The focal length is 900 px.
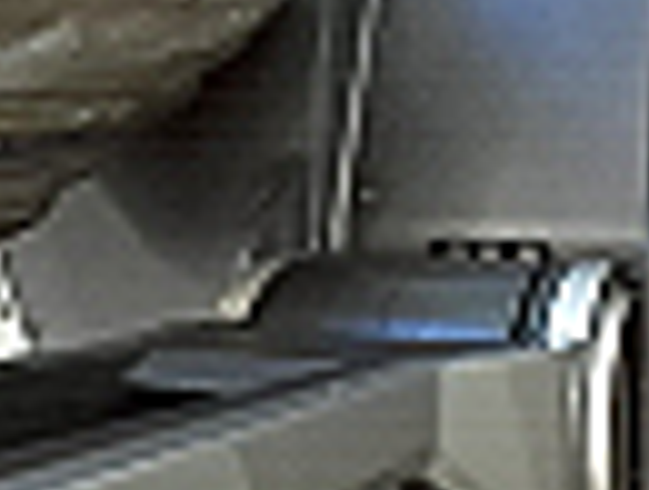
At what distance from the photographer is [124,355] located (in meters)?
0.304

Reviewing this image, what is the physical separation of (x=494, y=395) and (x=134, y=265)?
32.7cm

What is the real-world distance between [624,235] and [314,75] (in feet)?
0.654

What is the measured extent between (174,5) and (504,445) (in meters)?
0.243

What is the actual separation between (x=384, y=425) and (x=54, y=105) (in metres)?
0.234

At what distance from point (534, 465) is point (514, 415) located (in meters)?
0.021

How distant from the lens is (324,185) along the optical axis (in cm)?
51.2

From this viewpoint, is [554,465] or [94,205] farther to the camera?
[94,205]

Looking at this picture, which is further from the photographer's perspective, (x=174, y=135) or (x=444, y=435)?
(x=174, y=135)

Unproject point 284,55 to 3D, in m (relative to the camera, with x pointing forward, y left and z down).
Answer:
(0.528, 0.021, -0.108)

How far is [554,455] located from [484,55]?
24.8 centimetres

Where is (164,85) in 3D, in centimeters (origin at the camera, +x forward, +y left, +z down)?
(45.8, 7.4, -7.7)

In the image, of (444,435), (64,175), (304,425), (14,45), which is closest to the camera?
(304,425)

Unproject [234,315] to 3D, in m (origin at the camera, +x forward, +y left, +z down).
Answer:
(0.404, 0.036, 0.030)

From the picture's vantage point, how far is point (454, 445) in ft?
0.897

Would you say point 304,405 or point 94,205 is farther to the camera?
point 94,205

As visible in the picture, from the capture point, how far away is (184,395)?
0.929 ft

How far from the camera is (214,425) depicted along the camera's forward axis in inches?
7.74

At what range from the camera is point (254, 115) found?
0.531 m

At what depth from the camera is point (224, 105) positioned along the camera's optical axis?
0.542 m

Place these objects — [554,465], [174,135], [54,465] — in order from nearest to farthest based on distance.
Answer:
[54,465]
[554,465]
[174,135]

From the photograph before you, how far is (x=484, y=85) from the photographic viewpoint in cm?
48.1

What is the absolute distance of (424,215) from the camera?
1.616ft
